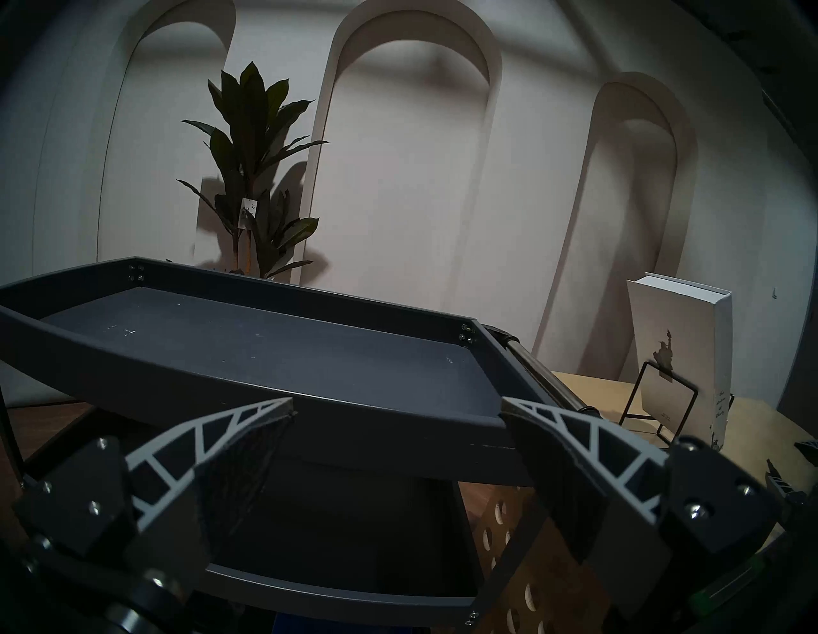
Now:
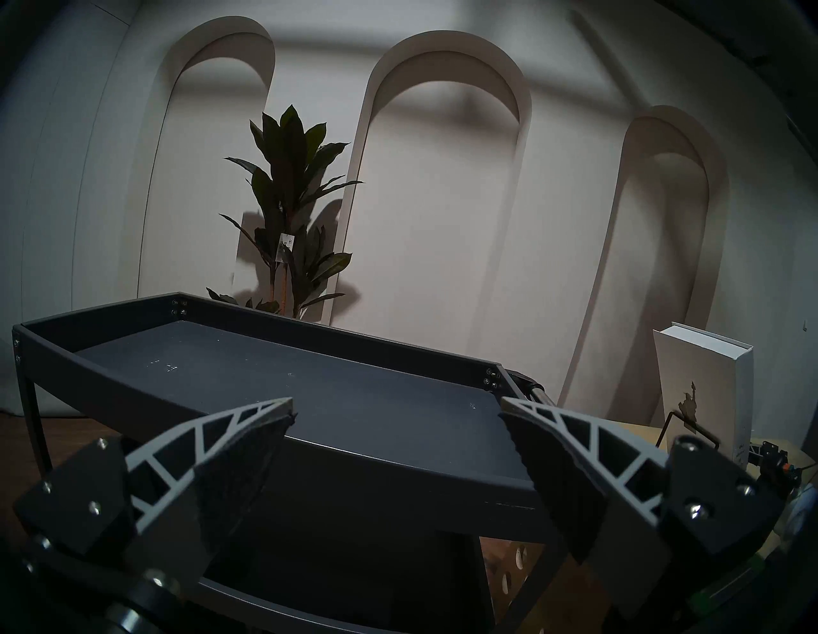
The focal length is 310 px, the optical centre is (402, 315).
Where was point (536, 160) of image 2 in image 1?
[507, 122]
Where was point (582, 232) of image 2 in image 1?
[551, 195]
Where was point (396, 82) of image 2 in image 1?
[363, 41]
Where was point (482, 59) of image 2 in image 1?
[452, 19]
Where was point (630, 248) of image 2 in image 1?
[598, 213]
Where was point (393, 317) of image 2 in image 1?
[364, 284]
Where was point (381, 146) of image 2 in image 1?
[348, 106]
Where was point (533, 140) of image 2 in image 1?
[504, 101]
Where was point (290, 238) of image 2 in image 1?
[253, 203]
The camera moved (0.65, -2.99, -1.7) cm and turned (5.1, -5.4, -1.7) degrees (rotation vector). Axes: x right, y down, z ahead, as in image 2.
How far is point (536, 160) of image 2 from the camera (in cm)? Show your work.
In image 1: (507, 122)
Lens distortion: too large to triangulate
Depth by eye ~ 139.7 cm
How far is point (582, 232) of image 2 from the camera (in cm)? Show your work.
In image 1: (551, 195)
Lens distortion: too large to triangulate
Depth by eye ~ 144.0 cm
